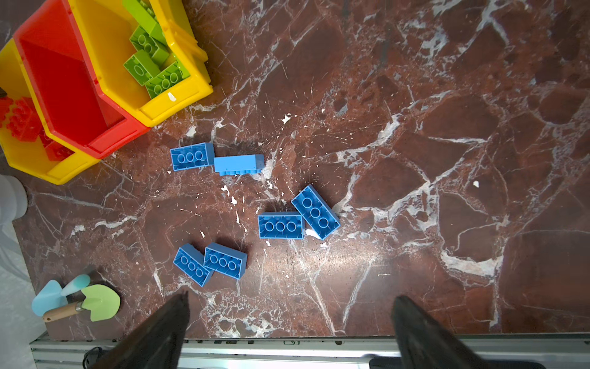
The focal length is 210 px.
**Question:** Could you tell me whether the side-lying lego at (x=224, y=259) would fit into a gap 8 centimetres wide?
**Answer:** Yes

**Question:** Say the depth of the blue brick at (x=310, y=204). Roughly is fine.
**Answer:** 28 centimetres

**Question:** What's the camera's distance to the side-lying lego at (x=224, y=259)? Roughly is fine.
**Answer:** 32 centimetres

**Question:** how far apart the side-lying lego at (x=224, y=259) and the red container at (x=84, y=119)
Roughly is fine.
**Answer:** 32 centimetres

